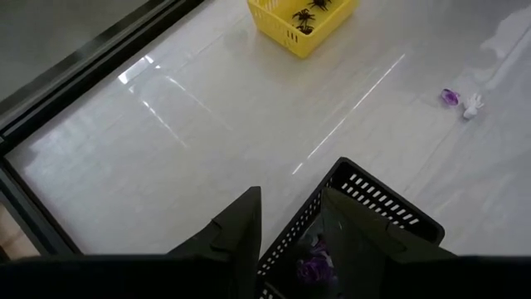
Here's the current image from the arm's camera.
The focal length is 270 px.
Which side of centre would the black basket at <347, 178> appear on in a copy of this photo wrongly mirrored left-to-right once, right or left? Format: JSON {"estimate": "left"}
To slide the black basket at <347, 178> toward the centre of the photo, which side of it should I push, left or right? Format: JSON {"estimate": "right"}
